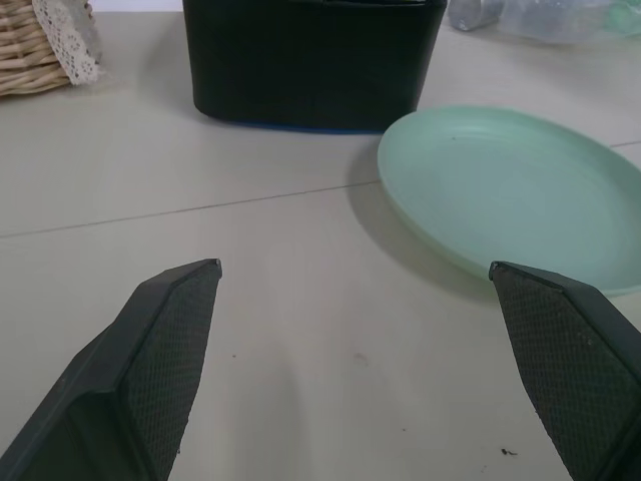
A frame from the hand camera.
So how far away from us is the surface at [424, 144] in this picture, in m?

Depth: 0.312 m.

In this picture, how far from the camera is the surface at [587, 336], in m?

I'd say 0.066 m.

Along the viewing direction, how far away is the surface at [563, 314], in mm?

I'd estimate 73 mm.

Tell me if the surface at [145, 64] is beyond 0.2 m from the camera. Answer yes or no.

yes

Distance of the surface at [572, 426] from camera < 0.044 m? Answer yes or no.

no

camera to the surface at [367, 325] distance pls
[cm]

20.0 cm.

